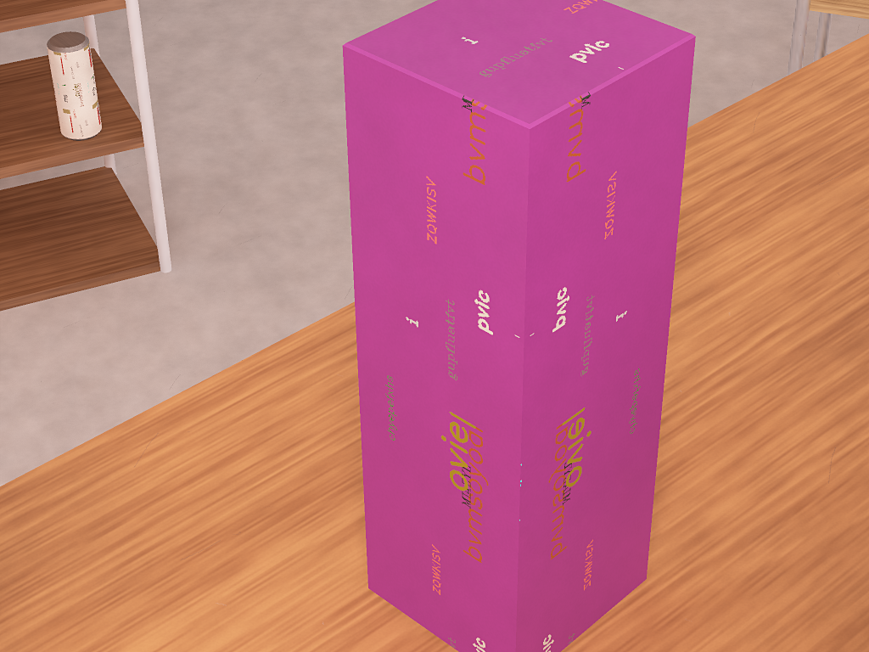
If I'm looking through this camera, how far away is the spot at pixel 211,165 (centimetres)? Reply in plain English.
253.5 centimeters from the camera.
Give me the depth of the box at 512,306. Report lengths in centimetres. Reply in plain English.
Approximately 44.6 centimeters.
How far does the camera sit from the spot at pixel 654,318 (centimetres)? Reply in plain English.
It's 49.8 centimeters away.
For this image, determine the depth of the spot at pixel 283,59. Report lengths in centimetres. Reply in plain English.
I'd say 281.2 centimeters.
